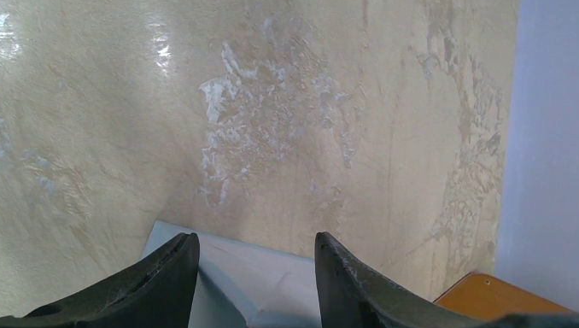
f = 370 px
The depth at pixel (32, 252) is seventeen centimetres.
The camera sees pixel (492, 308) at a depth of thirty-six centimetres.
In terms of distance to the camera, between pixel (139, 161) and pixel (349, 262) the larger belongs to pixel (139, 161).
Seen from the camera, of pixel (46, 231) and pixel (566, 89) the further one is pixel (566, 89).
The direct distance between pixel (139, 161) and pixel (46, 231) works out to five centimetres.
